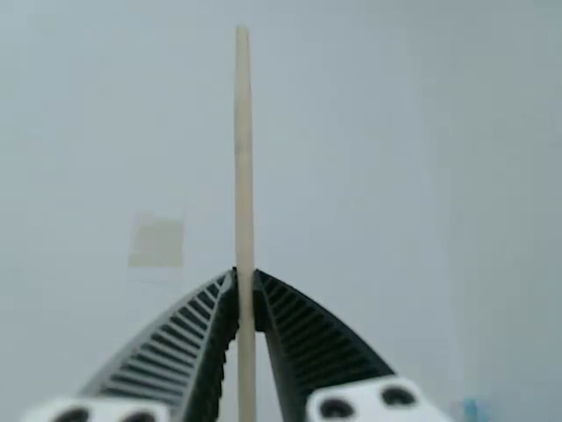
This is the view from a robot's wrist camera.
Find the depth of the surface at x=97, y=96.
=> about 44.3 cm
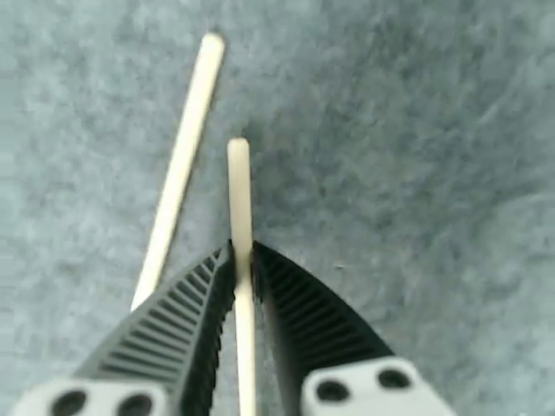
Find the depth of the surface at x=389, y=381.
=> about 7.4 cm
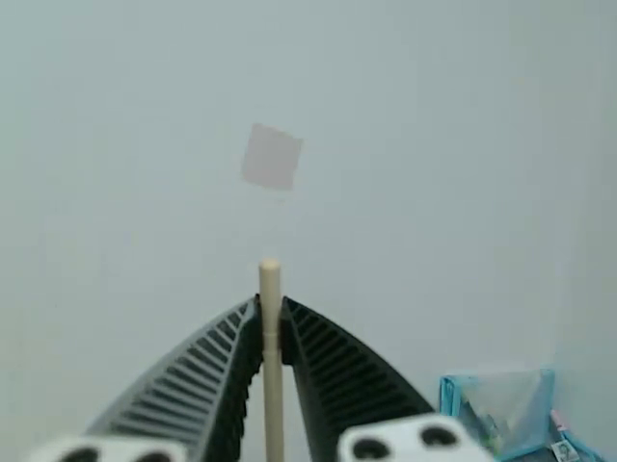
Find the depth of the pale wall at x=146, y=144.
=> about 34.8 cm
